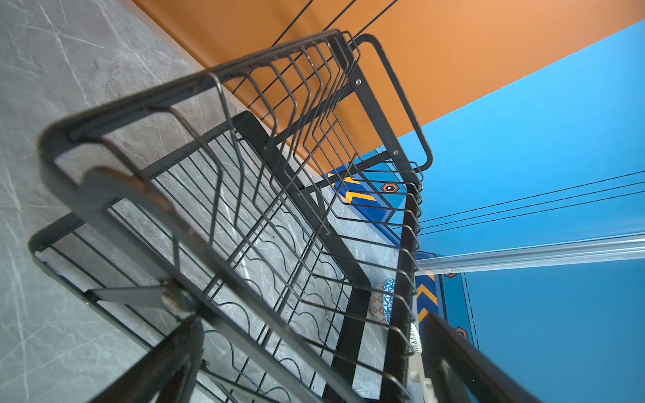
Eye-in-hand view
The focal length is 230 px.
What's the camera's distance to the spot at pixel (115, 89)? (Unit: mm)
Depth: 291 millimetres.
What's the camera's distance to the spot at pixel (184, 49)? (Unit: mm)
Depth: 396 millimetres.
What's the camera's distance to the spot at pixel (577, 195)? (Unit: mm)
Depth: 512 millimetres.
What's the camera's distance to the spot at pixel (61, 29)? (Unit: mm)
Depth: 266 millimetres.
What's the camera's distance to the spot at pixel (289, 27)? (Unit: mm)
Depth: 349 millimetres.
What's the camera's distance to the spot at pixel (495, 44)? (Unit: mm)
Depth: 321 millimetres.
